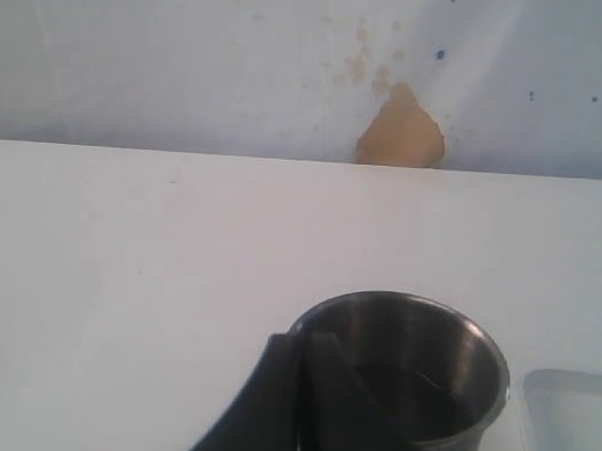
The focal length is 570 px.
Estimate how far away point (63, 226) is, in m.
0.572
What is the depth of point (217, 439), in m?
0.076
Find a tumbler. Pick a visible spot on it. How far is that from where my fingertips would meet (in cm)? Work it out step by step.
Where the fingertips would meet: at (300, 365), depth ≈ 12.0 cm
Tumbler: at (433, 366), depth ≈ 26.5 cm
Ahead = object depth - fingertip depth = 26.5 - 12.0 = 14.5 cm
Right of the fingertips ≈ 6.4 cm
Down from the fingertips ≈ 3.9 cm
Straight-line distance = sqrt(ahead^2 + right^2 + down^2) = sqrt(14.5^2 + 6.4^2 + 3.9^2) = 16.3 cm
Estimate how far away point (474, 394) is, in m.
0.245
